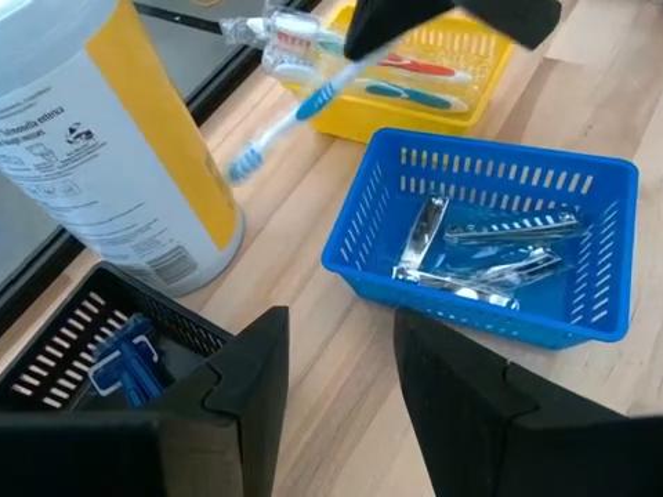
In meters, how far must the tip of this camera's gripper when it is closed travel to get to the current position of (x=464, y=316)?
0.170

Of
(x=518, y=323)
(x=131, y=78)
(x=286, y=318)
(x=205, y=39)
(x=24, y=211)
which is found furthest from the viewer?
(x=205, y=39)

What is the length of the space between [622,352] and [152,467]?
29.2 centimetres

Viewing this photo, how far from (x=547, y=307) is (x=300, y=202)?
188 mm

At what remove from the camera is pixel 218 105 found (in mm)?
433

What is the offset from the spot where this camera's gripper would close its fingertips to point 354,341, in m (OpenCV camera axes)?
(0.011, 0.040, 0.178)

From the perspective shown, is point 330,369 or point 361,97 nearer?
point 330,369

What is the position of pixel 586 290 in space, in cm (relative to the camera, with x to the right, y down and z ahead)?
(14.2, 2.4, 25.9)

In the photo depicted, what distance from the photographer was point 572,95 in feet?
1.216

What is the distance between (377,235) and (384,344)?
79 mm

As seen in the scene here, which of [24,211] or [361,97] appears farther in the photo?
[24,211]

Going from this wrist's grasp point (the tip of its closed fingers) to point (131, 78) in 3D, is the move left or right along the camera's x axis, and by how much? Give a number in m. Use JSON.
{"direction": "left", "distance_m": 0.097}

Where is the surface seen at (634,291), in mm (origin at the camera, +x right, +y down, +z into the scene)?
(182, 26, 279)

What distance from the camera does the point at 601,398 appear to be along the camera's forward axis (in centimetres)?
25.1

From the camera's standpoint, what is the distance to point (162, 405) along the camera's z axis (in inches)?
2.37

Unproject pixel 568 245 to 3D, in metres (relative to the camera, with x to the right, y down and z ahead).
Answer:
(0.151, -0.002, 0.295)

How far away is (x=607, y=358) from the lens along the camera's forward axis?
0.857 feet

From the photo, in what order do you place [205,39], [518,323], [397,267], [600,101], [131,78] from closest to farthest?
[131,78], [518,323], [397,267], [600,101], [205,39]

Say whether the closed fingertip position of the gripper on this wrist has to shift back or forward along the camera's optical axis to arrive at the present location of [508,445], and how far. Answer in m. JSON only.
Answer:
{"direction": "back", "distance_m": 0.051}

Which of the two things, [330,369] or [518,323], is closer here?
[518,323]

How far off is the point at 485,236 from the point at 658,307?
0.341ft

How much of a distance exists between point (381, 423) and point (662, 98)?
324 millimetres

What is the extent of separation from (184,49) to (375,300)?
2157 mm

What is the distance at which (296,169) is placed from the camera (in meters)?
0.375

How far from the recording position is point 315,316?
0.301 metres

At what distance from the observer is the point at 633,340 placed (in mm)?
264

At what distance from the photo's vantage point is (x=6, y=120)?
0.178 meters
